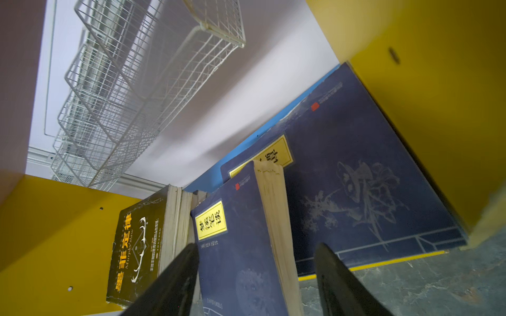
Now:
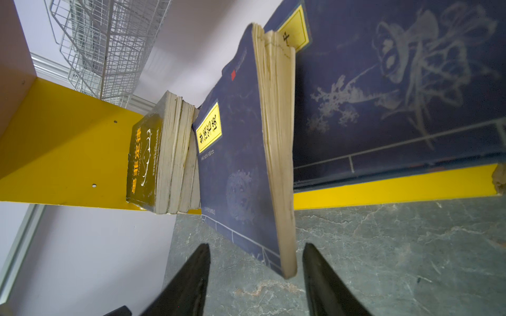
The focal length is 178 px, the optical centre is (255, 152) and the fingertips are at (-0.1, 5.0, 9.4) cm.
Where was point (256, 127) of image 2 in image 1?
[264, 239]
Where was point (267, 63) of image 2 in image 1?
[266, 188]
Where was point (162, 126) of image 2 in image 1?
[164, 218]
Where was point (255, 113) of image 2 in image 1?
[262, 227]
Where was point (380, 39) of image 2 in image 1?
[340, 172]
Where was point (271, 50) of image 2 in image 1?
[268, 176]
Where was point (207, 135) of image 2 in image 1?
[209, 225]
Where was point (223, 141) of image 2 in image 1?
[229, 236]
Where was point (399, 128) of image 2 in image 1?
[365, 234]
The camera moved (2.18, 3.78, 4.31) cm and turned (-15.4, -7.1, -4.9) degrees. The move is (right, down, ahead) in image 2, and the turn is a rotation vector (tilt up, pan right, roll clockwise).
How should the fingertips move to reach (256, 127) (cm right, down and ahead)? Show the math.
In image 1: (264, 239)
Lens distortion: small, but non-square pixels can throw off triangulation
Depth by eye ≈ 10.4 cm
Right of the camera = (x - centre x) · depth / focal length = (256 - 255) · 10.4 / 178 = 0.1 cm
Down from the camera = (y - centre y) · depth / focal length = (127 - 152) · 10.4 / 178 = -1.5 cm
Offset = (right, down, depth) - fingertips = (0.1, -1.5, 10.4) - (-0.1, 5.0, 9.4) = (0.2, -6.5, 1.0) cm
Is that point where the fingertips would close? no
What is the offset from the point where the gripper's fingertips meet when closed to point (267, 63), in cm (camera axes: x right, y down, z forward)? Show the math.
In image 1: (266, 188)
Lens distortion: small, but non-square pixels can throw off triangulation
Depth by eye ≈ 10.2 cm
Right of the camera ≈ 0.7 cm
Down from the camera ≈ -4.8 cm
Offset = (right, down, depth) - fingertips = (0.7, -4.8, 10.2) - (-0.1, 5.0, 9.4) = (0.8, -9.8, 0.8) cm
Is that point where the fingertips would close? no
